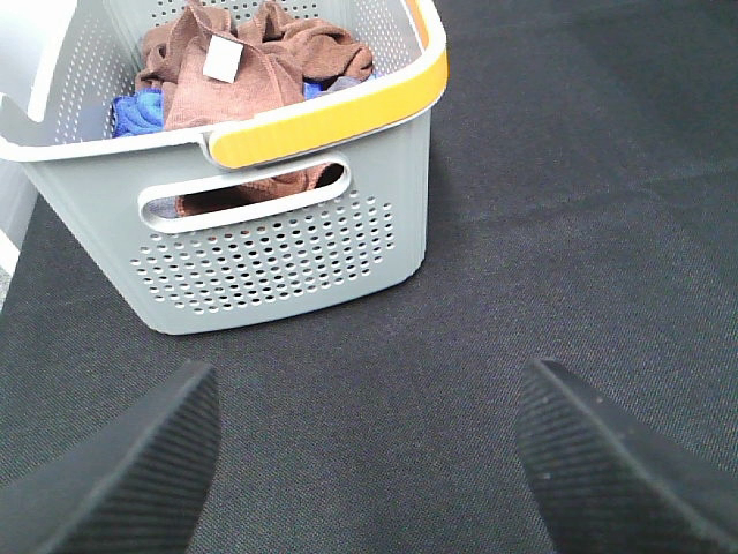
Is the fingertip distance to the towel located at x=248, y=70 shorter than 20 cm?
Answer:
no
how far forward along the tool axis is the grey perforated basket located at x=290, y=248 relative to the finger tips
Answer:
25.0 cm
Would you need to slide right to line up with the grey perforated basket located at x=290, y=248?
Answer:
no
